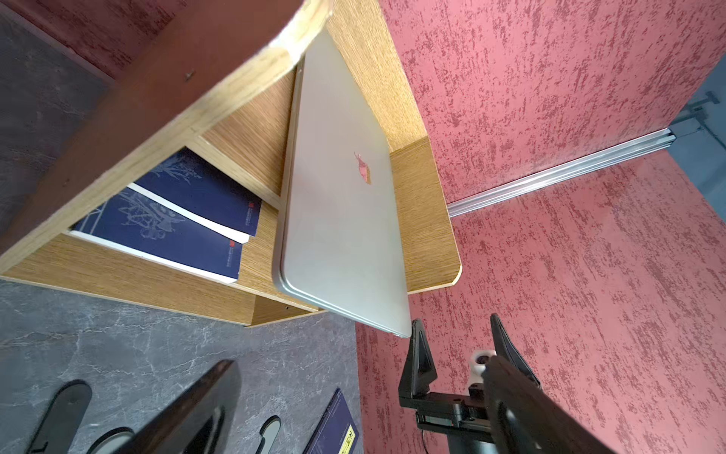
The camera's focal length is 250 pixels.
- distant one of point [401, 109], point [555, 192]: Point [555, 192].
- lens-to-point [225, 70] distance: 4.2 in.
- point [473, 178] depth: 30.0 in.
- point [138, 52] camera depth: 15.1 in.
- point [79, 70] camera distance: 14.2 in.
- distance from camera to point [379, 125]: 16.5 in.
